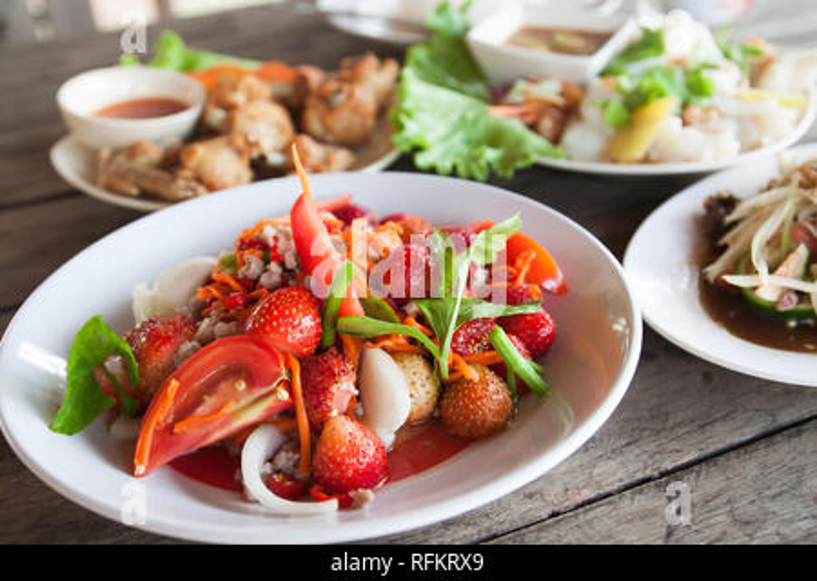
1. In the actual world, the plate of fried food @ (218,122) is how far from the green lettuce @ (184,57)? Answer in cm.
14.4 centimetres
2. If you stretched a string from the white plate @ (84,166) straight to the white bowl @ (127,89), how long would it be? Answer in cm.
7.3 centimetres
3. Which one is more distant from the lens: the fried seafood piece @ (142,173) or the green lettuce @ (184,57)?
the green lettuce
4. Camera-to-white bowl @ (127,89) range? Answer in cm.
80.8 centimetres
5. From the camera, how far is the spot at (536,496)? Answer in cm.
55.5 centimetres
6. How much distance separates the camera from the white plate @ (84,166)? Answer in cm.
76.8 centimetres
